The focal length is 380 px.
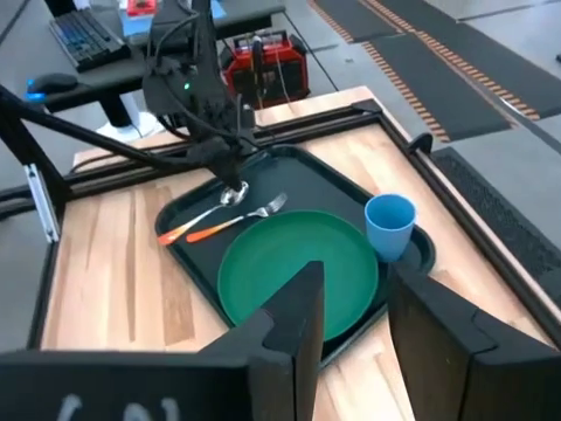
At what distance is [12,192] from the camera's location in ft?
2.896

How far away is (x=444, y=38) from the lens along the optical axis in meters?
3.109

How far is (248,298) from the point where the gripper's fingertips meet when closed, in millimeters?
524

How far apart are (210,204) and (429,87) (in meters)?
2.331

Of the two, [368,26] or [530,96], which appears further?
[368,26]

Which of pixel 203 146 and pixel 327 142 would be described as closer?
pixel 203 146

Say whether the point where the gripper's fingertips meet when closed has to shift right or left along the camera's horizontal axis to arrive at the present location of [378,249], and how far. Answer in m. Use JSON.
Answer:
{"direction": "right", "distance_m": 0.141}

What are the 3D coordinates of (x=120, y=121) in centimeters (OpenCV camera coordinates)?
(-84.7, -47.9, 211.8)

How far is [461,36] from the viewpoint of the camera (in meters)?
3.100

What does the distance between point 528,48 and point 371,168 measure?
2974 millimetres

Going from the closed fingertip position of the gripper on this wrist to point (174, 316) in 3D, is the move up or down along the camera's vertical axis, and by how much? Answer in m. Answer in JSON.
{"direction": "down", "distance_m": 0.151}

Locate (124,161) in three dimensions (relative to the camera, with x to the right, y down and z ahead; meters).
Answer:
(-0.357, -0.112, 0.913)

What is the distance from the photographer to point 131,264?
71.3cm

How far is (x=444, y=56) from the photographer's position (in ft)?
9.468

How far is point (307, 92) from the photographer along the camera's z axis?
259.3 cm

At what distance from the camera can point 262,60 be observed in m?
2.356

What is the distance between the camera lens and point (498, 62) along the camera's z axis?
274.5 cm

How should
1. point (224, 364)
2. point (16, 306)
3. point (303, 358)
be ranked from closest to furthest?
point (224, 364), point (303, 358), point (16, 306)

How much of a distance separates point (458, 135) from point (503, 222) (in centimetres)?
137.6

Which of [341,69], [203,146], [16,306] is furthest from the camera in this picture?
[341,69]

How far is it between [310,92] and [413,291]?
2.771m

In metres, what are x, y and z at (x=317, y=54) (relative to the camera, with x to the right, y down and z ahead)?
(0.312, -1.298, 3.124)

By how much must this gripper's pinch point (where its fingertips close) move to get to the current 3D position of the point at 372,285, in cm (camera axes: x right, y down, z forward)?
(12.2, 9.9, 47.1)

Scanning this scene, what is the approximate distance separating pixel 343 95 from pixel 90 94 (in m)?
0.784

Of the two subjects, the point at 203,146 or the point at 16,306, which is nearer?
the point at 203,146

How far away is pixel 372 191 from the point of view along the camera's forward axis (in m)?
0.763

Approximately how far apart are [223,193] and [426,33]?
316.4cm
